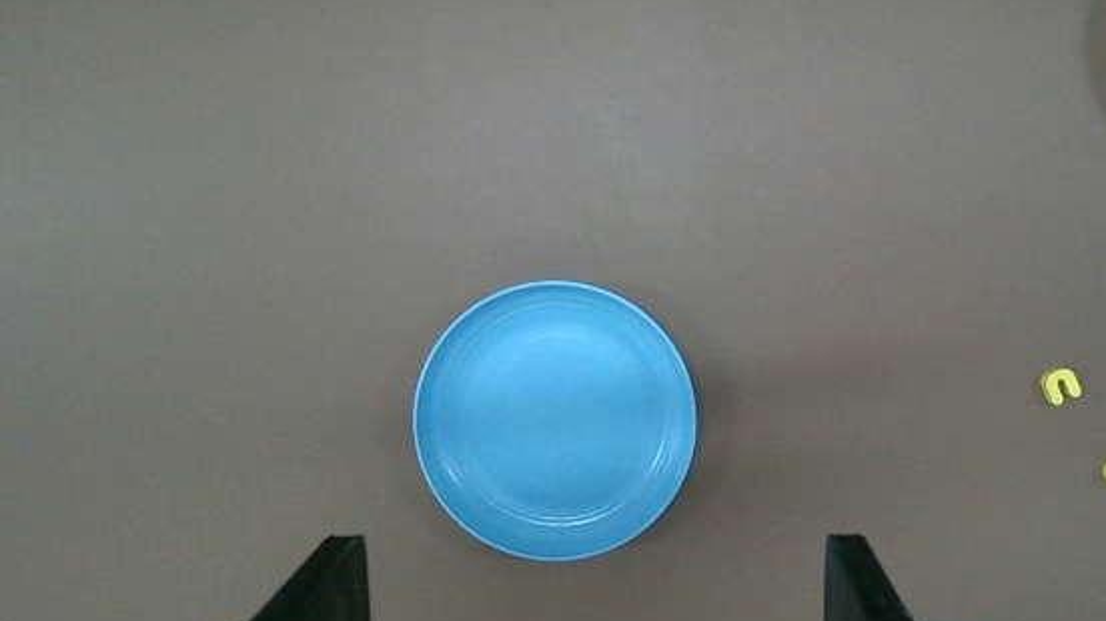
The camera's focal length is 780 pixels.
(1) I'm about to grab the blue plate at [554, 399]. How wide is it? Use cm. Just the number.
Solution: 19.9
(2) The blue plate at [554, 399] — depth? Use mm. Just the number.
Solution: 562
